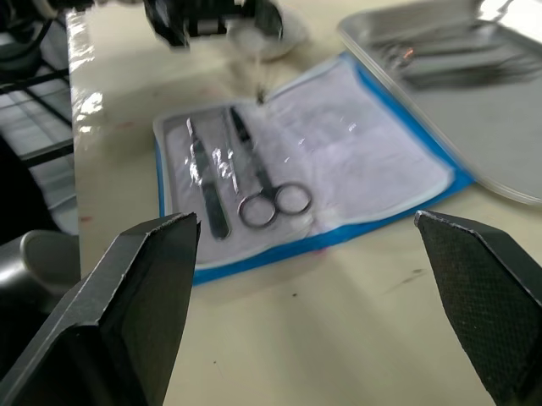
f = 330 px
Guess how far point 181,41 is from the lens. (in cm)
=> 25.0
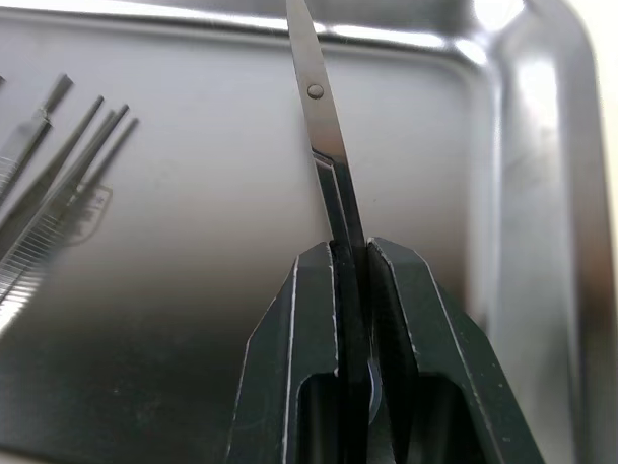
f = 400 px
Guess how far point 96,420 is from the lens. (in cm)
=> 9.4
